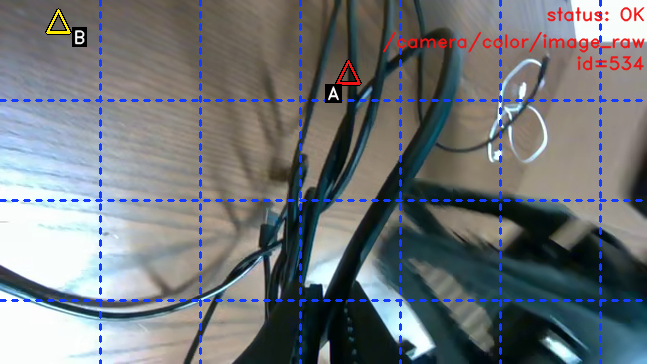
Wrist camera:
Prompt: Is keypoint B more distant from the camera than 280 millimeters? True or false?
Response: false

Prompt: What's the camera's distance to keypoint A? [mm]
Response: 269 millimeters

